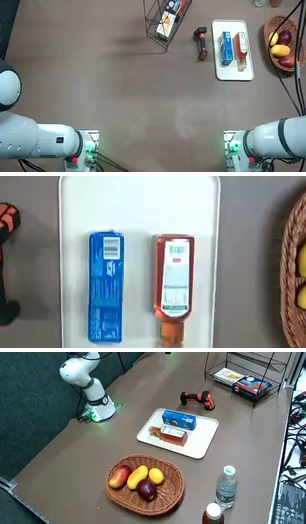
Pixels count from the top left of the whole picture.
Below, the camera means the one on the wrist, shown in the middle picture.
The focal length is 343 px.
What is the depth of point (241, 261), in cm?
58.5
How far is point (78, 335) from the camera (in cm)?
60.2
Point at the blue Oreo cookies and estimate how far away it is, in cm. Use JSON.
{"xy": [105, 286], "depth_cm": 53.2}
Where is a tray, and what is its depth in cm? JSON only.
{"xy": [140, 181], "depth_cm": 56.3}
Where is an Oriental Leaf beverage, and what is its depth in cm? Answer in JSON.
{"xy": [173, 288], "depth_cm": 52.7}
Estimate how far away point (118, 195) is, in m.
0.567
